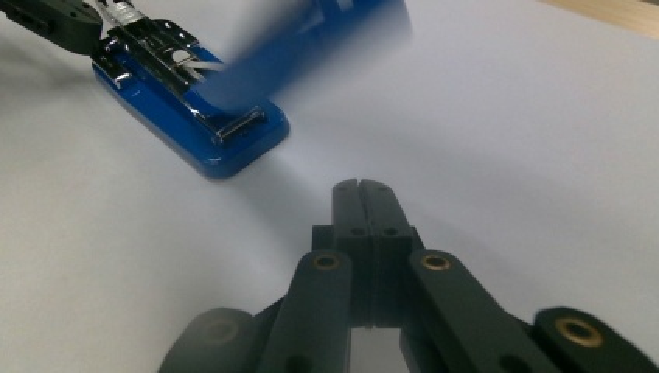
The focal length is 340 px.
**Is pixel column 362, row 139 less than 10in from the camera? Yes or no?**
yes

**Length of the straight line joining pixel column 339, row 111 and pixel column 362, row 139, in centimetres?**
2.4cm

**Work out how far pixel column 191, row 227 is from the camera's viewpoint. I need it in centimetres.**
14.2cm

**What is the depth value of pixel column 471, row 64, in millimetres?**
204mm

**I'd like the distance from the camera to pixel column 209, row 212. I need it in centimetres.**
14.7cm

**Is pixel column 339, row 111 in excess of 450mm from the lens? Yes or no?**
no

